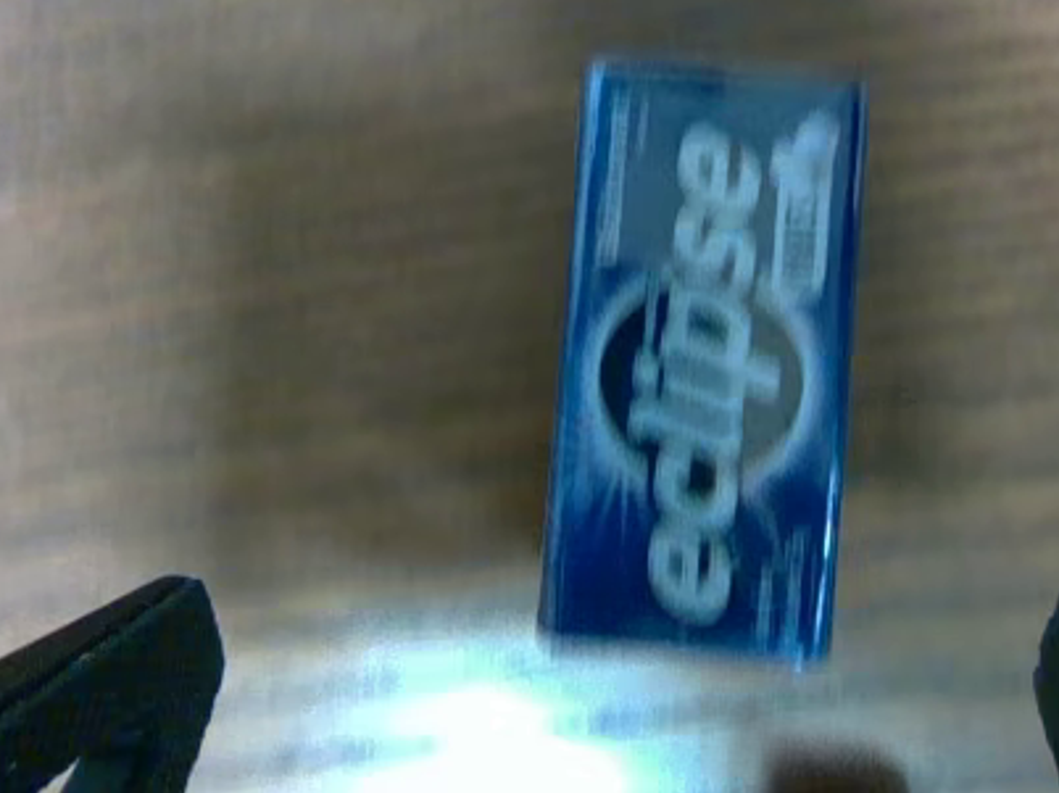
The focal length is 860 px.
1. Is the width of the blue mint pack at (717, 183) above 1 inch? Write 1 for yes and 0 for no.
1
